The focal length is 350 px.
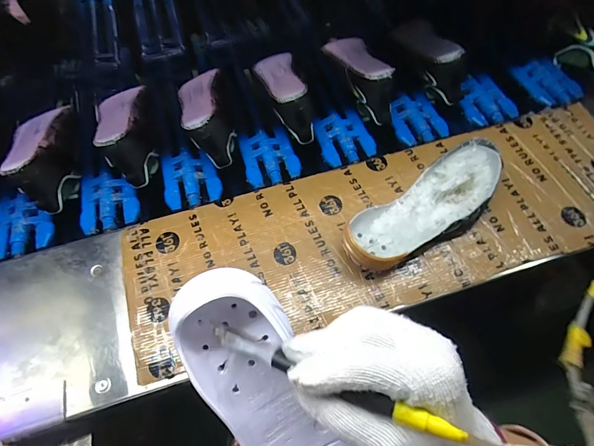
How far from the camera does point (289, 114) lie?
1.894 ft

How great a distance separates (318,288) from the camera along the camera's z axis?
47.7 centimetres

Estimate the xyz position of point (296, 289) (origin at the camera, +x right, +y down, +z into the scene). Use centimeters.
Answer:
(-0.1, 9.0, 47.7)

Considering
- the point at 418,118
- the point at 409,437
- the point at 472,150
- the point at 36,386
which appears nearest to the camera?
the point at 409,437

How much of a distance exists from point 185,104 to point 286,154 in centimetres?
19.1

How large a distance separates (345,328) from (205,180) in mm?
446

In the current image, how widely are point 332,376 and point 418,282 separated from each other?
306 mm

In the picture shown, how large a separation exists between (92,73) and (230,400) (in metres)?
0.739

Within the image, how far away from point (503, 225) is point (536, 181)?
101mm

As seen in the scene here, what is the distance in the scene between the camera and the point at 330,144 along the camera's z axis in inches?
25.19

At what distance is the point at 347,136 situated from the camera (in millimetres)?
637

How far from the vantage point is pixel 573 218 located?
515mm

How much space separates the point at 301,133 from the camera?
0.597 meters

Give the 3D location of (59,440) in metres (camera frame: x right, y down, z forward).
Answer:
(-0.311, 0.284, 0.463)

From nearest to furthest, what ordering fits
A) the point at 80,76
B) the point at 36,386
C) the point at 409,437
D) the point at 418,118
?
the point at 409,437 < the point at 36,386 < the point at 418,118 < the point at 80,76

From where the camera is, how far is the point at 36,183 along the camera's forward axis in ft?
1.716

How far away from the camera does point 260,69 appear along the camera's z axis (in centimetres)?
65.4

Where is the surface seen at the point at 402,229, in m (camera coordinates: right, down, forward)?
(0.143, 0.010, 0.481)

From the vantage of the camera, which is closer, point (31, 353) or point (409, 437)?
point (409, 437)

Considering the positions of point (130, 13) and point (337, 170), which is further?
point (130, 13)

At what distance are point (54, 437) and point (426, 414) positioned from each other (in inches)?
19.81

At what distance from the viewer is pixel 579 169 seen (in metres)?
0.551

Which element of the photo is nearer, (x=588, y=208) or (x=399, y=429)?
(x=399, y=429)
